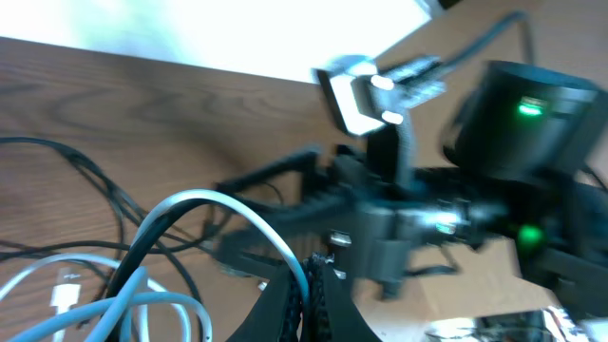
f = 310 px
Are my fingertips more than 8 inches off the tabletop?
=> yes
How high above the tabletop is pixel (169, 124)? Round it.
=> It's 0 inches up.
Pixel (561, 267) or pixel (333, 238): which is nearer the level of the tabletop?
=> Pixel (333, 238) is lower.
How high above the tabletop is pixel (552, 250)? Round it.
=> Its height is 16 inches.
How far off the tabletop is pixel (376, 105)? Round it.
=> Its height is 15 inches.
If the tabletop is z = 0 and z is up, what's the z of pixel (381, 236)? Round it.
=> It's 14 inches up.
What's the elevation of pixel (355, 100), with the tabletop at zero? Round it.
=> Its height is 14 inches.
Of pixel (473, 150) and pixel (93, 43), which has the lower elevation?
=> It's pixel (93, 43).
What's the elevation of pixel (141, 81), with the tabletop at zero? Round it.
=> Its height is 0 inches.
